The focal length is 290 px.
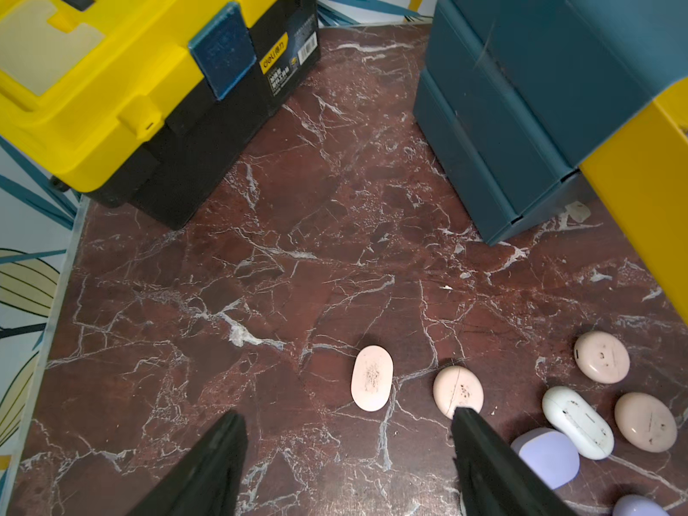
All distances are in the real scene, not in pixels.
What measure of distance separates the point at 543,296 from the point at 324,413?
280mm

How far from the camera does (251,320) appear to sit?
13.47 inches

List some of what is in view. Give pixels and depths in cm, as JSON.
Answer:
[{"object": "toolbox", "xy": [69, 90], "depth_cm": 21.6}]

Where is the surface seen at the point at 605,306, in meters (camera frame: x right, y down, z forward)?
(0.303, 0.052, 0.329)

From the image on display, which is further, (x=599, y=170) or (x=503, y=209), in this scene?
(x=503, y=209)

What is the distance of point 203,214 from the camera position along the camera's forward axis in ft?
1.259

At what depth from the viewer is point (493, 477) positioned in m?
0.069

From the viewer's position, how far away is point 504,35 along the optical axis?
21.8 centimetres

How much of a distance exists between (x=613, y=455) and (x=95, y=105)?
0.558 meters

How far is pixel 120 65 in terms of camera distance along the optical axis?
22.9 cm

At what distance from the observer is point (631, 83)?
15.3 centimetres

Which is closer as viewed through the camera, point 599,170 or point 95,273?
point 599,170

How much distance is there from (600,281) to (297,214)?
1.231 feet

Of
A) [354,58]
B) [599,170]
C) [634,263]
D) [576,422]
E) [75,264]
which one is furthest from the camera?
[354,58]

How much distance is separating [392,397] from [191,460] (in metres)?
0.274

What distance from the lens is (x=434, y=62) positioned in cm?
31.4

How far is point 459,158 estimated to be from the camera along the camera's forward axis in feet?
1.096

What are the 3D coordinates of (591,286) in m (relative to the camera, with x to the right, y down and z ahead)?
(0.291, 0.031, 0.335)
